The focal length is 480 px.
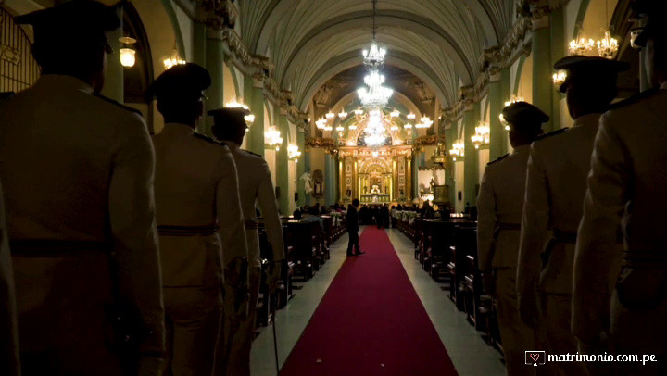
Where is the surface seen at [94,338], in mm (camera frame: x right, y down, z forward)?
(-724, 455, 1451)

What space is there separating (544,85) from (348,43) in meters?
18.1

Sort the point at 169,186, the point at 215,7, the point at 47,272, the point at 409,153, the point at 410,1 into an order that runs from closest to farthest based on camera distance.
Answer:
the point at 47,272, the point at 169,186, the point at 215,7, the point at 410,1, the point at 409,153

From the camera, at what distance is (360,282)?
29.6 feet

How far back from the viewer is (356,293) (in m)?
7.89

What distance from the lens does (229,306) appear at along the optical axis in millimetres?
2904

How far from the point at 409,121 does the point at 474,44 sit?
17.9 meters

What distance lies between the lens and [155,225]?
5.17 feet

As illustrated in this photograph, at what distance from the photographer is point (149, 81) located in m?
10.8

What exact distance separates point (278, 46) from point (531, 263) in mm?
18911

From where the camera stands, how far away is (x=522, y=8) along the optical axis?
10.9 metres

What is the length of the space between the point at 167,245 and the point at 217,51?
9556 millimetres

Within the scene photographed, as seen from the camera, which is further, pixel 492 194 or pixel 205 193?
pixel 492 194

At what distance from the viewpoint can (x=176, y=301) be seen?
2.43 m

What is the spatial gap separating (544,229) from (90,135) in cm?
202

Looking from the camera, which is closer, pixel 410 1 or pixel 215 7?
pixel 215 7

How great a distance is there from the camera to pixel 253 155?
3572 mm

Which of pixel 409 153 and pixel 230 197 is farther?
pixel 409 153

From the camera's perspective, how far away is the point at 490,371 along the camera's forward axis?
417 cm

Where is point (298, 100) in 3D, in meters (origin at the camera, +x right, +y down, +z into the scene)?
(-1.95, -4.91, 26.95)

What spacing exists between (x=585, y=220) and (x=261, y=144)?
14785 millimetres

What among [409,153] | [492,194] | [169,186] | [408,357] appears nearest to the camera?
[169,186]

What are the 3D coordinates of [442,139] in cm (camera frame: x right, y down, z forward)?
(709, -317, 3127)
